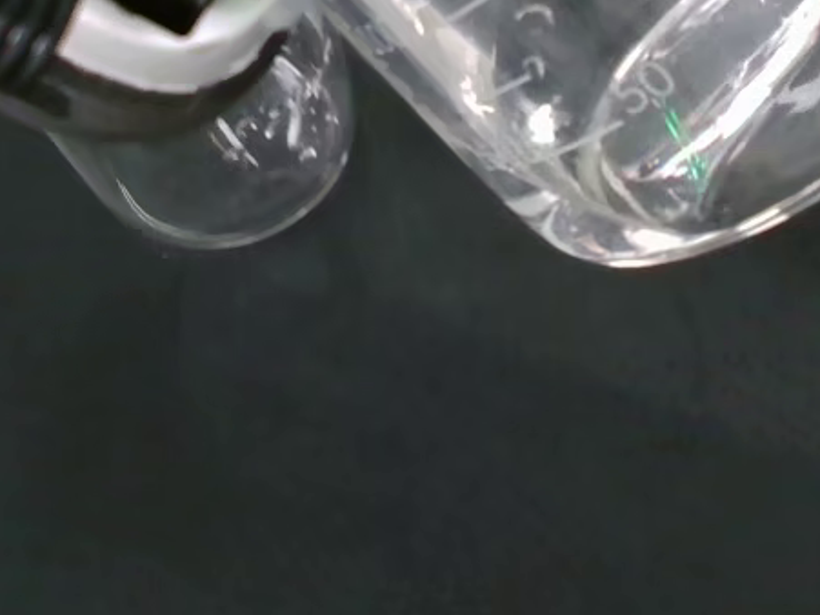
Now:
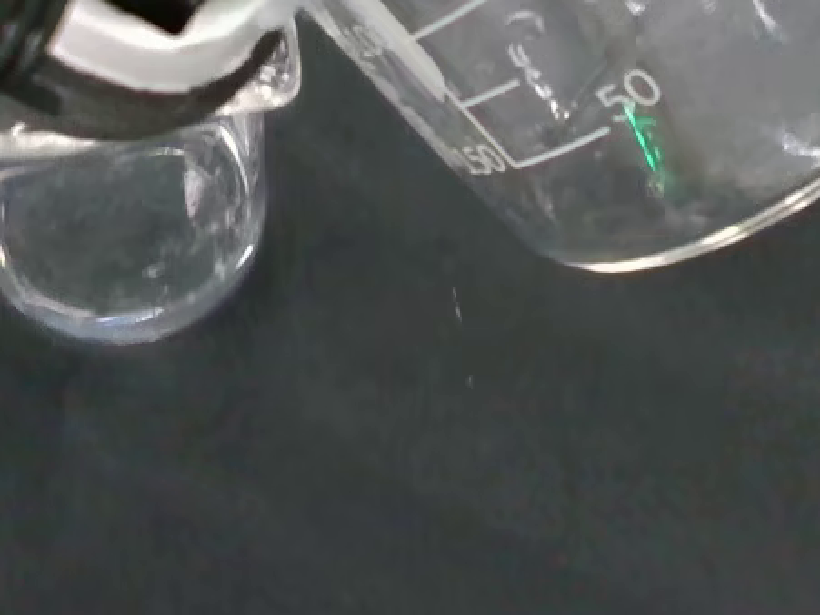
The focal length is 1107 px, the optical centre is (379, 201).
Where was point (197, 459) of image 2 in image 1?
[306, 353]
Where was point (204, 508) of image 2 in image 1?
[317, 398]
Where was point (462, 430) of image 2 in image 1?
[570, 300]
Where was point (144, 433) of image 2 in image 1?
[253, 334]
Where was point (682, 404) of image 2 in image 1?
[805, 250]
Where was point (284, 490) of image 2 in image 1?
[394, 374]
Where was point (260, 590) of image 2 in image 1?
[380, 471]
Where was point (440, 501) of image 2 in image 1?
[554, 371]
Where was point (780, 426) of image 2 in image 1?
out of view
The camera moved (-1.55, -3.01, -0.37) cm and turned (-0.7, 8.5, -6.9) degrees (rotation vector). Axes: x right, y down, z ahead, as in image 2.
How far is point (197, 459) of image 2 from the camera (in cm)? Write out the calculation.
In image 1: (306, 353)
Lens distortion: small
Corrected for the turn = (306, 353) rotated by (0.7, -8.5, 6.9) degrees = (121, 322)
Shift in y = 322 - 459 = -137 px
Pixels from centre = 322 - 201 = 121 px
Depth = (focal length * move down - pixels from centre * move ahead) / shift = (1107 * (-3.01) - 121 * (-0.37)) / (-137) = (-3332.07 - (-44.77)) / (-137) = -3287.3 / (-137) = 24.0 cm
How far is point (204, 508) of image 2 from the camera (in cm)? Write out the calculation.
In image 1: (317, 398)
Lens distortion: small
Corrected for the turn = (317, 398) rotated by (0.7, -8.5, 6.9) degrees = (127, 369)
Shift in y = 369 - 508 = -139 px
Pixels from centre = 369 - 201 = 168 px
Depth = (focal length * move down - pixels from centre * move ahead) / shift = (1107 * (-3.01) - 168 * (-0.37)) / (-139) = (-3332.07 - (-62.16)) / (-139) = -3269.91 / (-139) = 23.5 cm
